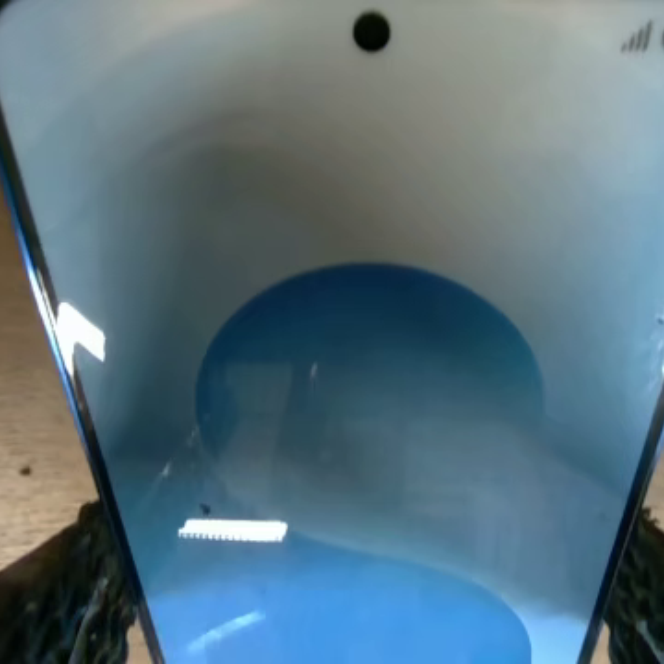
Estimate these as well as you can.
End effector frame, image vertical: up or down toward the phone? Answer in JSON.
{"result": "up"}

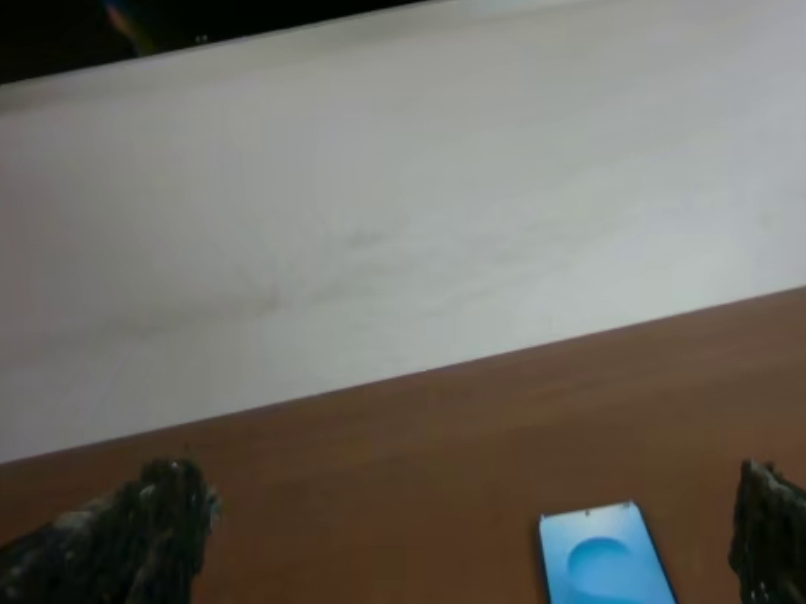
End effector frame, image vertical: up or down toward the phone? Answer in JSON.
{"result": "down"}

